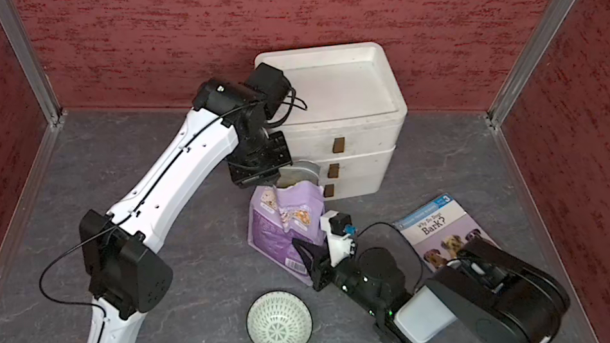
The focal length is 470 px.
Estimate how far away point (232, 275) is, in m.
0.942
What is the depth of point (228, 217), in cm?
102.8
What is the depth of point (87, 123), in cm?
121.0
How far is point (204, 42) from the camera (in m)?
1.095
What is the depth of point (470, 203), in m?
1.056
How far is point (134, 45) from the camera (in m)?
1.104
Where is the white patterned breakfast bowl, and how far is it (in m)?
(279, 323), 0.870 m
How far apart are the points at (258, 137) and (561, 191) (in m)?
0.756
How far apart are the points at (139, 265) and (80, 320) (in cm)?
47.0
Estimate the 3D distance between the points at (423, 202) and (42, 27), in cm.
95.9
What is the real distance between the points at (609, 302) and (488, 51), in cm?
58.9
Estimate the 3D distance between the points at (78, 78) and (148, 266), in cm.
81.3
